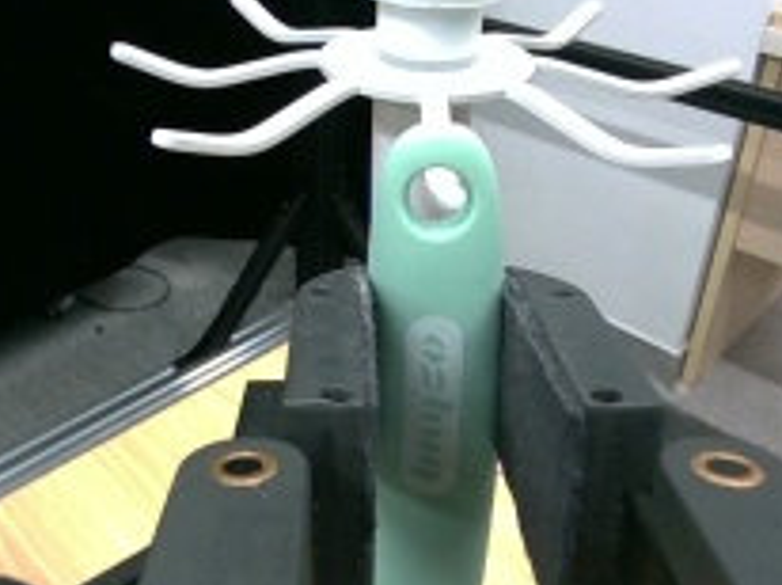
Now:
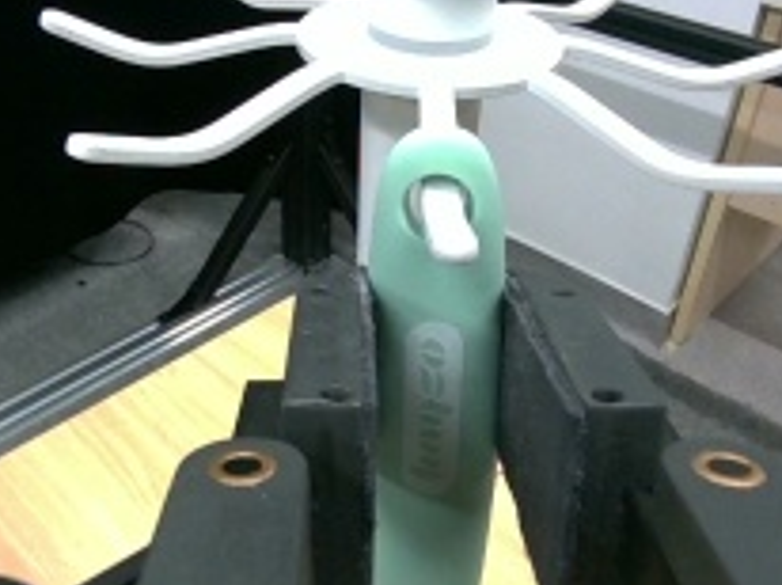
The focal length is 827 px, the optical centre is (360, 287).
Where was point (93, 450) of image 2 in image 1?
[115, 476]
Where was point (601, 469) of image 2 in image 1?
on the gripper
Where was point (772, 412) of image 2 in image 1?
out of view
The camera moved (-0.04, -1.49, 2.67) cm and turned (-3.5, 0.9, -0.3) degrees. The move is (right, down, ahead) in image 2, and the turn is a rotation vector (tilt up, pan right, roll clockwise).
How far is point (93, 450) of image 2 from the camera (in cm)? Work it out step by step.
In image 1: (115, 476)
Lens distortion: small
With the camera's turn undone = (115, 476) rotated by (3.5, -0.9, 0.3) degrees = (103, 423)
Parallax in y = 423 − 450 = -27 px
Pixels from centre = 423 − 287 = 136 px
Depth = (focal length × move down − pixels from centre × move ahead) / parallax = (827 × (-1.49) − 136 × 2.67) / (-27) = (-1232.23 − 363.12) / (-27) = -1595.35 / (-27) = 59.1 cm
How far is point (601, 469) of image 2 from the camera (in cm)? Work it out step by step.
In image 1: it moves with the camera, so can't triangulate
Depth ≈ 7.6 cm
